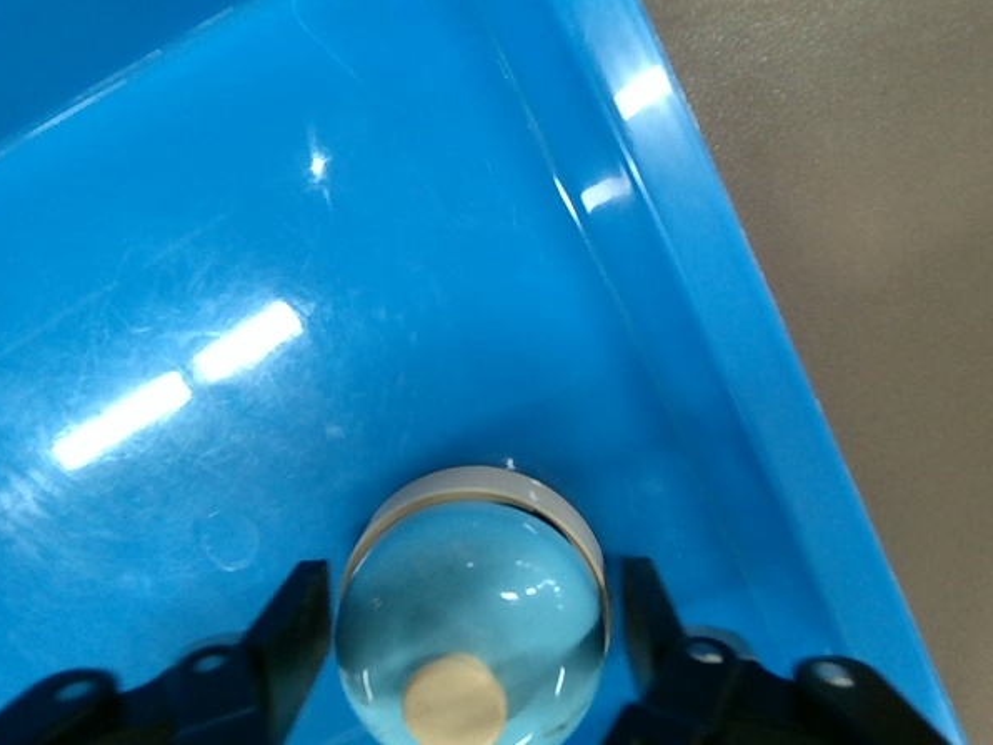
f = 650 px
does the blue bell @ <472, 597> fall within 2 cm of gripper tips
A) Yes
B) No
B) No
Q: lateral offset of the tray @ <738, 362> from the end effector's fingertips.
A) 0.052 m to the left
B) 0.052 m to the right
B) 0.052 m to the right
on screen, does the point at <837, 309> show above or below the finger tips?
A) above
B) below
A) above
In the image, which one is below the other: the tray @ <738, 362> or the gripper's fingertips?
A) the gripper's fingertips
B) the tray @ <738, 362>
A) the gripper's fingertips
